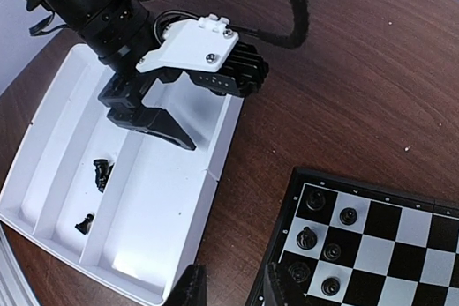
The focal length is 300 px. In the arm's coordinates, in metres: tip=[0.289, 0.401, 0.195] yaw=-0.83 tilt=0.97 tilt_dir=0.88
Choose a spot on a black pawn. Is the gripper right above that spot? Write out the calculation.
Black pawn: pixel (307, 239)
Going straight down, the gripper lands at: (277, 277)
Offset right in the picture ≈ 0.029 m
Offset up in the picture ≈ 0.029 m
Picture right, in the arm's axes = (cos(yaw), sin(yaw)) = (cos(-0.83), sin(-0.83)) = (0.675, -0.738)
Picture up, in the arm's axes = (-sin(yaw), cos(yaw)) = (0.738, 0.675)
Move = offset right × picture right + offset up × picture up = 0.029 × (0.675, -0.738) + 0.029 × (0.738, 0.675) = (0.041, -0.002) m
Goal = tip + move = (0.289, 0.401) + (0.041, -0.002) = (0.330, 0.399) m
Distance to move = √(0.041² + (-0.002)²) = 0.041 m
Lined up (within 0.02 m)? 0.041 ≥ 0.02, so no
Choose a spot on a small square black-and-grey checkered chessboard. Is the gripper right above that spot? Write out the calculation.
Small square black-and-grey checkered chessboard: pixel (417, 260)
Going straight down, the gripper lands at: (277, 277)
Offset right in the picture ≈ 0.126 m
Offset up in the picture ≈ -0.004 m
Picture right, in the arm's axes = (cos(yaw), sin(yaw)) = (cos(-0.83), sin(-0.83)) = (0.675, -0.738)
Picture up, in the arm's axes = (-sin(yaw), cos(yaw)) = (0.738, 0.675)
Move = offset right × picture right + offset up × picture up = 0.126 × (0.675, -0.738) + (-0.004) × (0.738, 0.675) = (0.082, -0.096) m
Goal = tip + move = (0.289, 0.401) + (0.082, -0.096) = (0.371, 0.305) m
Distance to move = √(0.082² + (-0.096)²) = 0.126 m
Lined up (within 0.02 m)? 0.126 ≥ 0.02, so no
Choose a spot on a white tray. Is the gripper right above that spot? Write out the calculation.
White tray: pixel (140, 243)
Going straight down, the gripper lands at: (277, 277)
Offset right in the picture ≈ -0.136 m
Offset up in the picture ≈ 0.034 m
Picture right, in the arm's axes = (cos(yaw), sin(yaw)) = (cos(-0.83), sin(-0.83)) = (0.675, -0.738)
Picture up, in the arm's axes = (-sin(yaw), cos(yaw)) = (0.738, 0.675)
Move = offset right × picture right + offset up × picture up = -0.136 × (0.675, -0.738) + 0.034 × (0.738, 0.675) = (-0.067, 0.123) m
Goal = tip + move = (0.289, 0.401) + (-0.067, 0.123) = (0.222, 0.524) m
Distance to move = √((-0.067)² + 0.123²) = 0.140 m
Lined up (within 0.02 m)? 0.140 ≥ 0.02, so no
